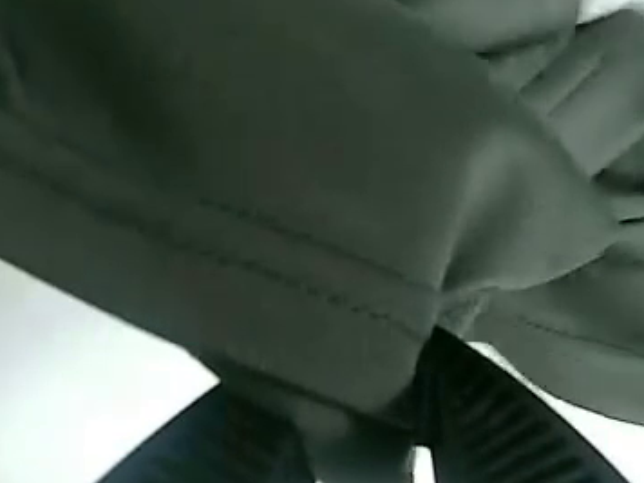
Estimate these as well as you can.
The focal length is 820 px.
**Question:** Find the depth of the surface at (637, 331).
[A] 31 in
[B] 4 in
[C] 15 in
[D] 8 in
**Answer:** [D] 8 in

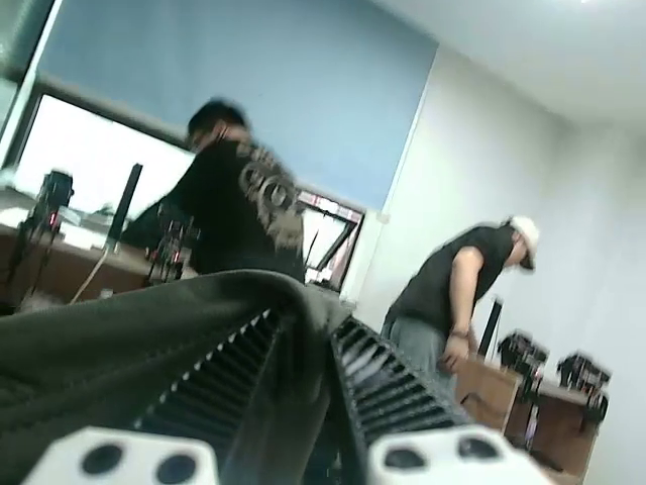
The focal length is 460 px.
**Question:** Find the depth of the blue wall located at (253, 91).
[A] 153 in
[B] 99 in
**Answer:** [B] 99 in

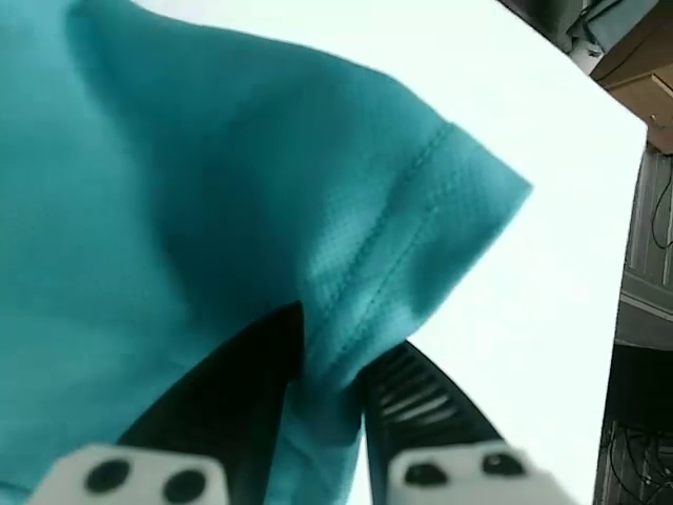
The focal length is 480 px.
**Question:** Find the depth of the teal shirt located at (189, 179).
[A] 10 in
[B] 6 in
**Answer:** [B] 6 in

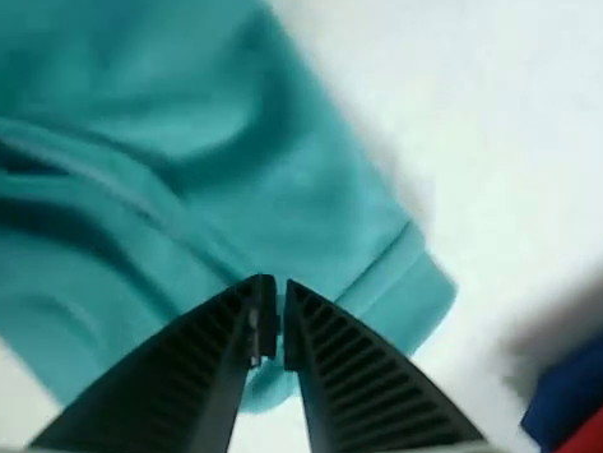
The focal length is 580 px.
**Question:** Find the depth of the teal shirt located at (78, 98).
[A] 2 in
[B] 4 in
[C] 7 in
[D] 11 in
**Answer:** [C] 7 in

